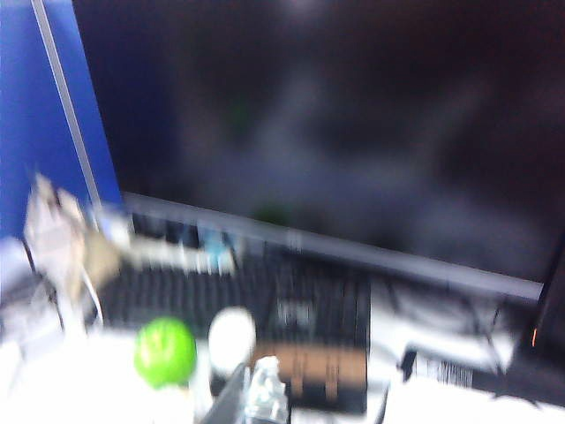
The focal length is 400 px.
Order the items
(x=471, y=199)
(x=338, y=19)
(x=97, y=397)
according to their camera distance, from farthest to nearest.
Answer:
(x=97, y=397), (x=471, y=199), (x=338, y=19)

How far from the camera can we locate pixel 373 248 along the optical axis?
533 mm

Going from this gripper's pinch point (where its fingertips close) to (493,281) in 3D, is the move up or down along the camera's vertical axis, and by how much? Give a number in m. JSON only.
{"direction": "down", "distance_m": 0.048}

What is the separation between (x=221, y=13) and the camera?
45.3 cm

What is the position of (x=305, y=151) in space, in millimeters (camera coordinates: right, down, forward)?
(23, -74, 499)

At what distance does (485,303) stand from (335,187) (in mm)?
340

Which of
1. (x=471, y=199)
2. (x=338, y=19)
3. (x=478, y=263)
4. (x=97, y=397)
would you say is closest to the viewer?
(x=338, y=19)

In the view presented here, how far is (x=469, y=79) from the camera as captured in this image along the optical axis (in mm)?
394

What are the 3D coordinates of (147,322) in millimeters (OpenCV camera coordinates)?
(-207, 166, 597)

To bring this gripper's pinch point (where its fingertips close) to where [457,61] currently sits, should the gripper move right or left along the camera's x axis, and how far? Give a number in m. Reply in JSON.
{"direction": "right", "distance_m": 0.173}

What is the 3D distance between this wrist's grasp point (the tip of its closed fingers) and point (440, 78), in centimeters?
38.6

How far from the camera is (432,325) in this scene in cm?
61.3

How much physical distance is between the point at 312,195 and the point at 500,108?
23.4 cm

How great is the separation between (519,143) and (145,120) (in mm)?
468

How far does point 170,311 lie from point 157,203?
171 millimetres

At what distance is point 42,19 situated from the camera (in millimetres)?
720

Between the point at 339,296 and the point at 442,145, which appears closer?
the point at 442,145

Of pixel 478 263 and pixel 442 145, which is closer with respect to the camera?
pixel 442 145

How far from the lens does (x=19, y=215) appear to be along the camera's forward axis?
29.70 inches

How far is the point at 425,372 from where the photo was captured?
546 millimetres

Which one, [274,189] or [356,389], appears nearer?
[356,389]

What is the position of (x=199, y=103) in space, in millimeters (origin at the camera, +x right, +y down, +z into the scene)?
(-114, -139, 522)

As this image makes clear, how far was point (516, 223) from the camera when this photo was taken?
44.6cm

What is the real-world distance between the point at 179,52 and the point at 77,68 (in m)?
0.383

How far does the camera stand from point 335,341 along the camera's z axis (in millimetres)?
544

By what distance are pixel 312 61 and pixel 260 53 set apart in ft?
0.202

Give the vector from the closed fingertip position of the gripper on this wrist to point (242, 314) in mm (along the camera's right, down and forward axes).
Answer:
(-52, 101, 441)
